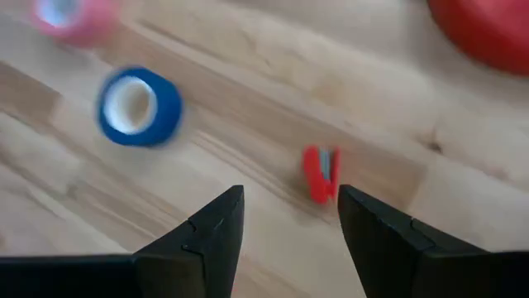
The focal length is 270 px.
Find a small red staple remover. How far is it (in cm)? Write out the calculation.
Pixel: (320, 157)
Endpoints: (319, 203), (321, 147)
Size in pixels = √((321 − 319)² + (203 − 147)²) = 56 px
True size ≈ 4.1 cm
Depth = focal length × true size ÷ size in pixels = 270 × 4.1 ÷ 56 = 19.8 cm
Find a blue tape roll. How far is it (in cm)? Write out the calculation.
Pixel: (140, 108)
Endpoints: (98, 106), (182, 106)
Size in pixels = 182 − 98 = 84 px
True size ≈ 6.5 cm
Depth = focal length × true size ÷ size in pixels = 270 × 6.5 ÷ 84 = 20.9 cm
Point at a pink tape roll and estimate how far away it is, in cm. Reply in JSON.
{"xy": [76, 21], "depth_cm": 22.0}
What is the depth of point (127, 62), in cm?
23.5
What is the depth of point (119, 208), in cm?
22.9
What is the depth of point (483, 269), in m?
0.043
